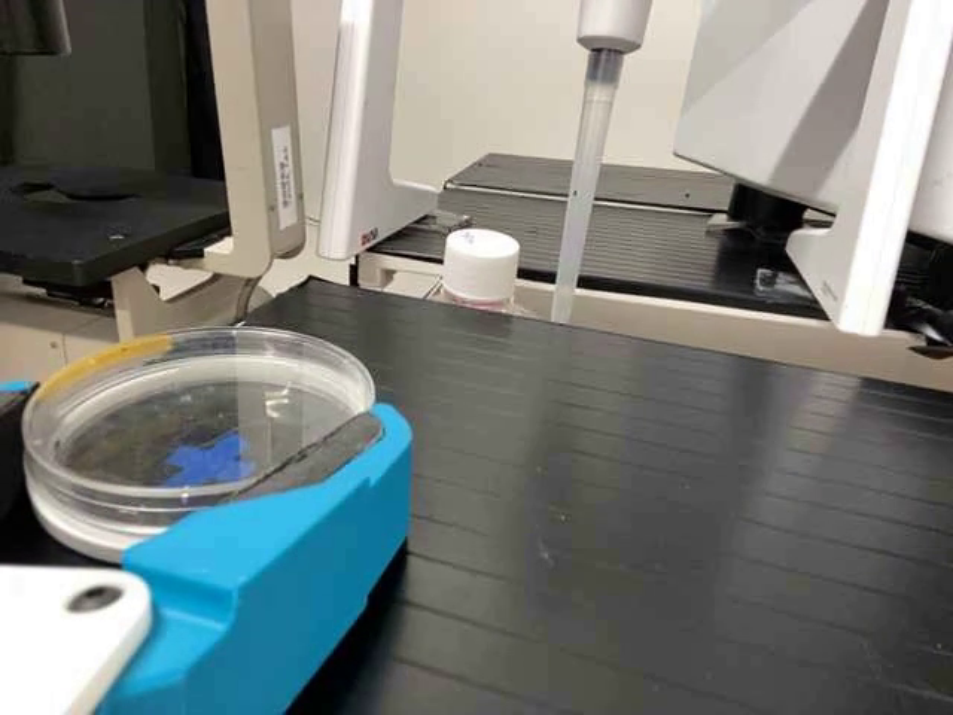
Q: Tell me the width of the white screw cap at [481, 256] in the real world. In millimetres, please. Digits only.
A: 36
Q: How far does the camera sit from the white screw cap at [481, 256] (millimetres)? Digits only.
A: 332
